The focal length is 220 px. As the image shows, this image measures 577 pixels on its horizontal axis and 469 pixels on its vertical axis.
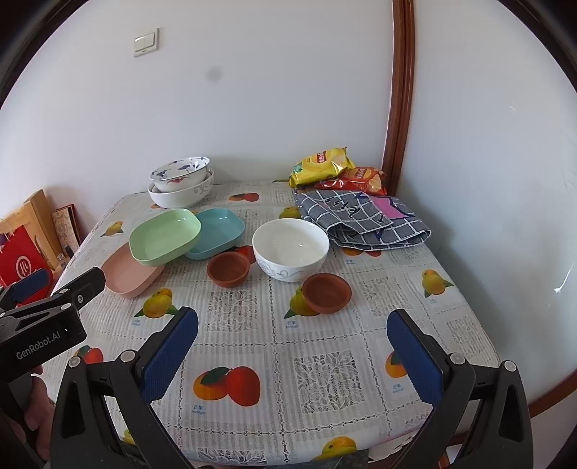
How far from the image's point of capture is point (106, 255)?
38.3 centimetres

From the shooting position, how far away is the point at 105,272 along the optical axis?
32.4cm

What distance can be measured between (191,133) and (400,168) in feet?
2.308

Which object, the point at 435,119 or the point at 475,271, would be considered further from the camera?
the point at 435,119

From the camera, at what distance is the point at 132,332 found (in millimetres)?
257

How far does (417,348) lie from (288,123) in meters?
0.681

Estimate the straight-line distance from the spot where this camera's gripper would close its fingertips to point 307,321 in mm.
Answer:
187

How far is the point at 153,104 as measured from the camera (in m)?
0.482

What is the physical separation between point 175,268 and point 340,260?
30.9 centimetres

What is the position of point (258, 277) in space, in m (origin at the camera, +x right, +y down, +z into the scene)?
(-0.058, 0.053, 0.368)

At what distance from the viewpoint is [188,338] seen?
91mm

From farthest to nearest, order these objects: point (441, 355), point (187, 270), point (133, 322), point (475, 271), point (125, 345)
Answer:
point (475, 271) → point (187, 270) → point (133, 322) → point (125, 345) → point (441, 355)

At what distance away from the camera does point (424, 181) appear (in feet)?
1.885

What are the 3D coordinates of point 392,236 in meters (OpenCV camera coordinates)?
(0.205, -0.020, 0.428)

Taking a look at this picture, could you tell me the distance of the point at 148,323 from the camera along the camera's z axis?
276 millimetres

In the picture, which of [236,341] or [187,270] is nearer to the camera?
[236,341]

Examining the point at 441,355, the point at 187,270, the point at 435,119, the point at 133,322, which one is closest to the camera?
the point at 441,355

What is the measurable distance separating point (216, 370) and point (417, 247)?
45.3 cm

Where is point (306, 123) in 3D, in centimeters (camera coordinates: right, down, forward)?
(4.2, -37.9, 61.6)

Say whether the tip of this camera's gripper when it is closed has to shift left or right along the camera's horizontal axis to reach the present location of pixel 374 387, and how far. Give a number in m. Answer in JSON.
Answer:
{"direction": "right", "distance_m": 0.100}

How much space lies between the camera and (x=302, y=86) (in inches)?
21.25

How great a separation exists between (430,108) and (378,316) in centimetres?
60.3

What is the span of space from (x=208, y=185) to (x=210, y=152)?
0.537 feet

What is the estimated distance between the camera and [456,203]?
1.506 feet

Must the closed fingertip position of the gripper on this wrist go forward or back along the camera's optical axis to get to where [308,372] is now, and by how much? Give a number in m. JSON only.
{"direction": "forward", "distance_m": 0.114}

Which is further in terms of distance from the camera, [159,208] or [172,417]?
[159,208]

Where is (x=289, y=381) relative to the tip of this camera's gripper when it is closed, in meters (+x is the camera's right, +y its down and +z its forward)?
(-0.006, 0.127, 0.105)
